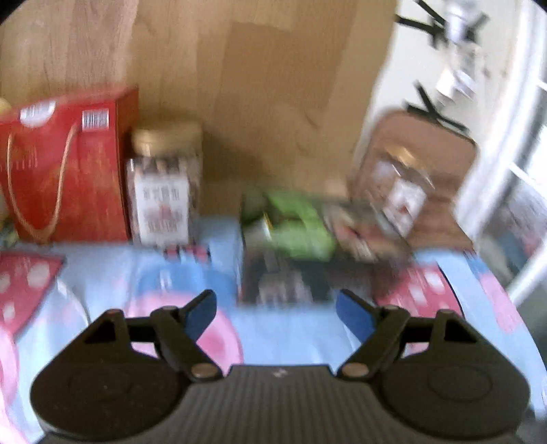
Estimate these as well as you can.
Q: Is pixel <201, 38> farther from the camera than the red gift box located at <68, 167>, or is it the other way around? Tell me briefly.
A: Pixel <201, 38>, I'd say.
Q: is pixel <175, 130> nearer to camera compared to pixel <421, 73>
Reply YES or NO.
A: YES
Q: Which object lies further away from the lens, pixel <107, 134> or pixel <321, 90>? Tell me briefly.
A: pixel <321, 90>
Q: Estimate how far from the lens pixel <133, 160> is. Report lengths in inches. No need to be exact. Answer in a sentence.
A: The depth is 9 inches.
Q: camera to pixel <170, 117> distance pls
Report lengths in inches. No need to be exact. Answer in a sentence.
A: Its depth is about 13 inches.
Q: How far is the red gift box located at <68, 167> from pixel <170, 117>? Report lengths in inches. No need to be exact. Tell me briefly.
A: Around 7 inches.
